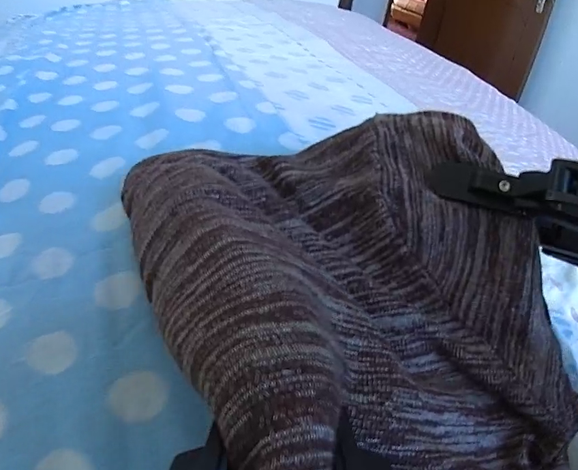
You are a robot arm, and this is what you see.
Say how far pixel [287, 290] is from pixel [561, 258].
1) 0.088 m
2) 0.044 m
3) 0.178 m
3
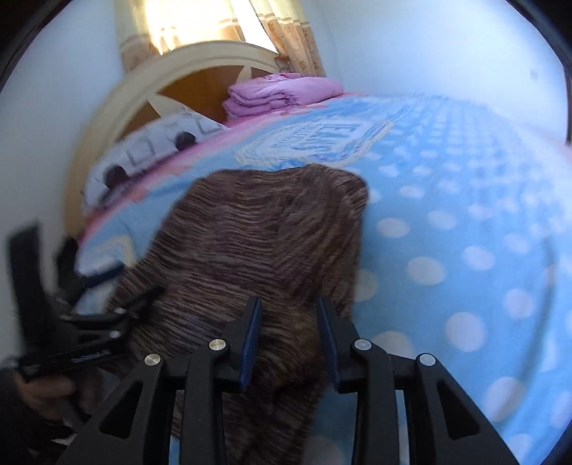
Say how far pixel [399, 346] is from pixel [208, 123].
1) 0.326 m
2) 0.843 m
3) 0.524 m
2
